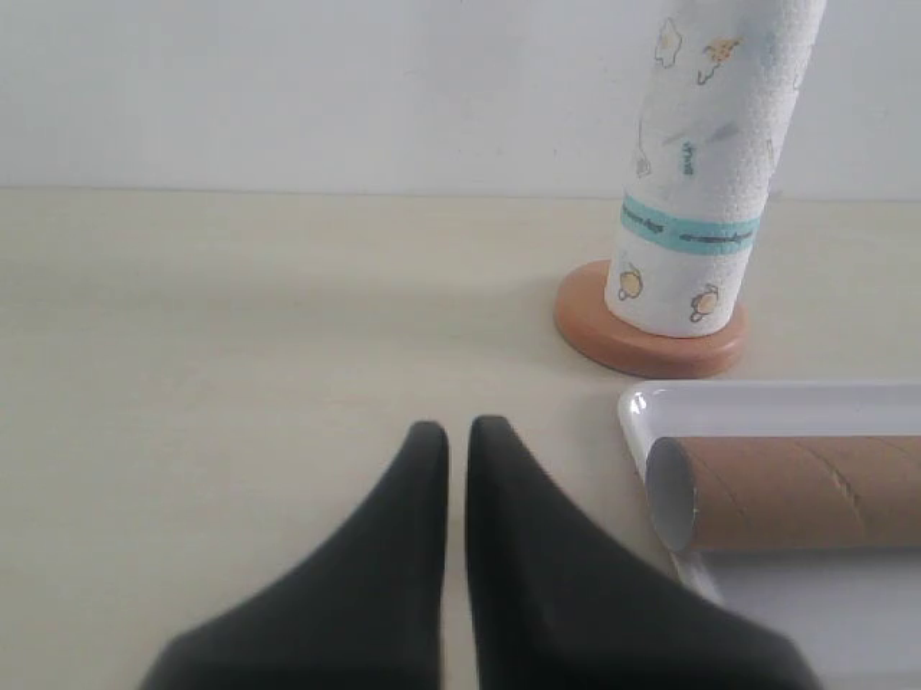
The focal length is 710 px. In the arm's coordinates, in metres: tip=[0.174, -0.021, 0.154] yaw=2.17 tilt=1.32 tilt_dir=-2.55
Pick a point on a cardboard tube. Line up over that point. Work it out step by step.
Cardboard tube: at (816, 492)
Where the gripper would land: below the image
Gap right in the image ≈ 0.158 m
Gap up in the image ≈ 0.126 m
Image right, in the arm's axes = (cos(yaw), sin(yaw)) = (cos(2.17), sin(2.17)) = (-0.564, 0.826)
Image up, in the arm's axes = (-sin(yaw), cos(yaw)) = (-0.826, -0.564)
Move = gap right × image right + gap up × image up = 0.158 × (-0.564, 0.826) + 0.126 × (-0.826, -0.564) = (-0.193, 0.059) m
Goal = tip + move = (0.174, -0.021) + (-0.193, 0.059) = (-0.019, 0.038) m
Distance to move = √((-0.193)² + 0.059²) = 0.202 m
Lined up to begin with (within 0.02 m)? 0.202 ≥ 0.02, so no
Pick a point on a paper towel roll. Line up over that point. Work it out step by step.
Paper towel roll: at (730, 58)
Where the gripper would land: below the image
Gap right in the image ≈ 0.126 m
Gap up in the image ≈ 0.268 m
Image right, in the arm's axes = (cos(yaw), sin(yaw)) = (cos(2.17), sin(2.17)) = (-0.564, 0.826)
Image up, in the arm's axes = (-sin(yaw), cos(yaw)) = (-0.826, -0.564)
Move = gap right × image right + gap up × image up = 0.126 × (-0.564, 0.826) + 0.268 × (-0.826, -0.564) = (-0.292, -0.047) m
Goal = tip + move = (0.174, -0.021) + (-0.292, -0.047) = (-0.118, -0.068) m
Distance to move = √((-0.292)² + (-0.047)²) = 0.296 m
Lined up to begin with (within 0.02 m)? 0.296 ≥ 0.02, so no
